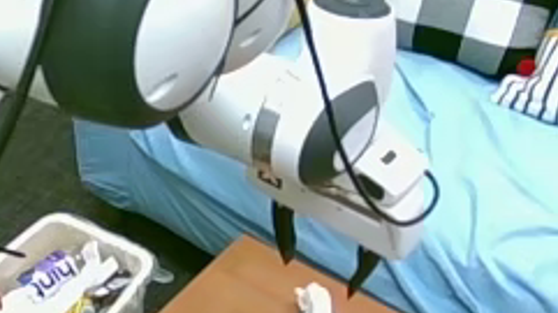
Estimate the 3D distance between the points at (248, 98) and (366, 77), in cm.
10.6
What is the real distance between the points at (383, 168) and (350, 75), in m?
0.12
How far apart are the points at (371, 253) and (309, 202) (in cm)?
8.4
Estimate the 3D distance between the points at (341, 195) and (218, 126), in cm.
19.1
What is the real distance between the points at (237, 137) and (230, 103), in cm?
3.0
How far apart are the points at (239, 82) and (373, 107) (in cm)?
11.7
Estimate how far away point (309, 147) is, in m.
0.74
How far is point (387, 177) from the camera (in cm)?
85.1
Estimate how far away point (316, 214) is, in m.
0.95
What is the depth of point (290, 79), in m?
0.76
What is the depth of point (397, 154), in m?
0.87
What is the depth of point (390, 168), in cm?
85.7
